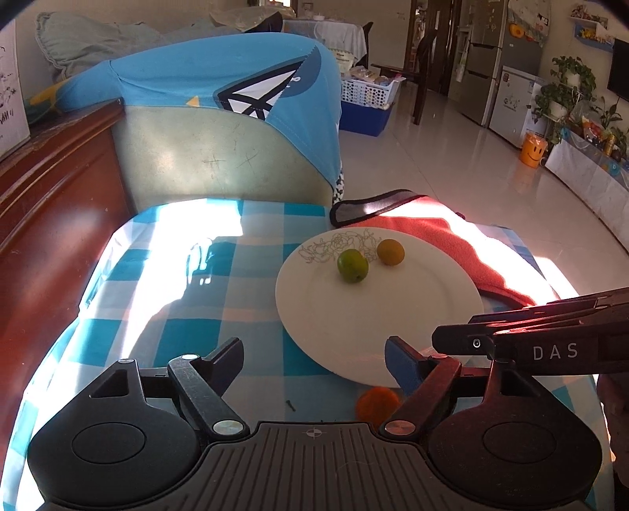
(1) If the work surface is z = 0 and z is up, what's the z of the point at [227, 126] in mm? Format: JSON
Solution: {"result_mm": 115}
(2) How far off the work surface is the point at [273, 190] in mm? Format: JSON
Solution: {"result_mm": 19}
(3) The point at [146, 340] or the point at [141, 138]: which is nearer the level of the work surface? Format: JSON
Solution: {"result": "point at [146, 340]"}
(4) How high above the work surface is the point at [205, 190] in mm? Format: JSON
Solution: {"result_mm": 23}
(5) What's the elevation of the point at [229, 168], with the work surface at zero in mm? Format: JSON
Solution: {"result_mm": 55}
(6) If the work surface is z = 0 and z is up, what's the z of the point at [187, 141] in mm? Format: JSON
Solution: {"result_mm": 100}
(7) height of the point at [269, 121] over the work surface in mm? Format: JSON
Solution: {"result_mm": 120}
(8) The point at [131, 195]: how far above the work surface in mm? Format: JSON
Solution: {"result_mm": 28}
